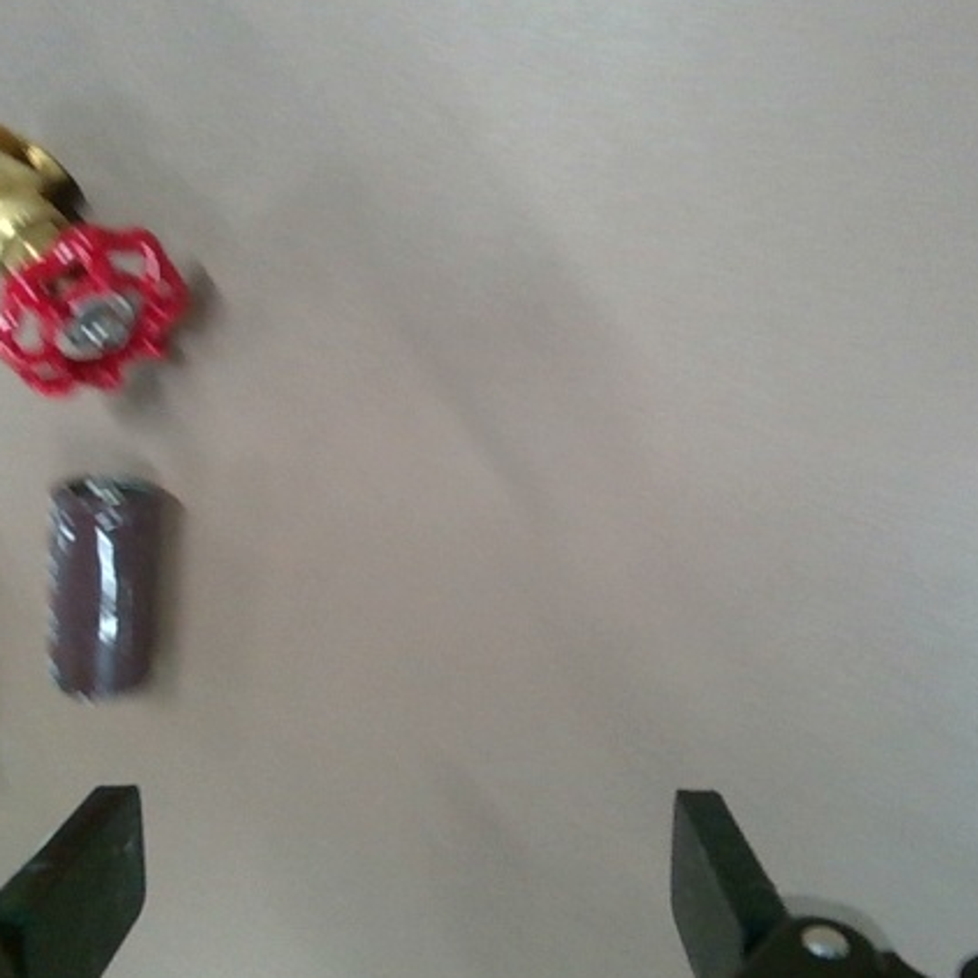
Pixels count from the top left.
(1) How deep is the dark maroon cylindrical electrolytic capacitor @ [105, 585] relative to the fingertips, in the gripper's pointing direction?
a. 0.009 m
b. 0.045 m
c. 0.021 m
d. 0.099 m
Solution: d
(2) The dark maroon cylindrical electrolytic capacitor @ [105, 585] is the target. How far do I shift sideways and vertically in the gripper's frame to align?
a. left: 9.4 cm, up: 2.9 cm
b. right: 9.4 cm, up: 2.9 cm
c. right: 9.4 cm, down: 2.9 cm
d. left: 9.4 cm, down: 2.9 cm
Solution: a
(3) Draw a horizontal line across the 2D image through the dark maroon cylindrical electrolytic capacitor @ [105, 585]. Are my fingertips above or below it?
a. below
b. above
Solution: a
